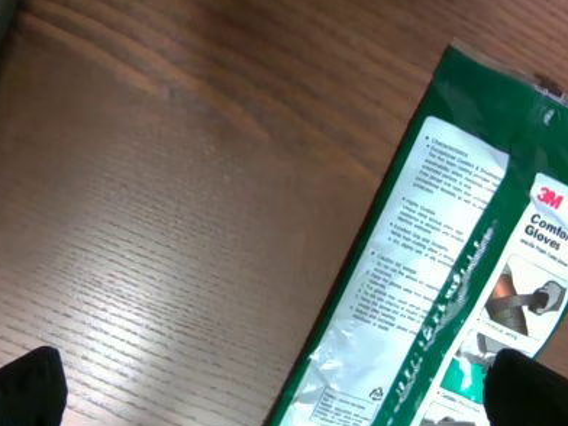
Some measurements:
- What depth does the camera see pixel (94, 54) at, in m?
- Roughly 0.230 metres.
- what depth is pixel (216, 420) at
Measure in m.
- It's roughly 0.267 metres from the lens.
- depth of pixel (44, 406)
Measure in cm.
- Looks like 8.8 centimetres.
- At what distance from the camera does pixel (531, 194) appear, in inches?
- I'd say 10.2 inches.
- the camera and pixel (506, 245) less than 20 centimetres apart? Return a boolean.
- False
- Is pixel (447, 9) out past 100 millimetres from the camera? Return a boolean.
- True
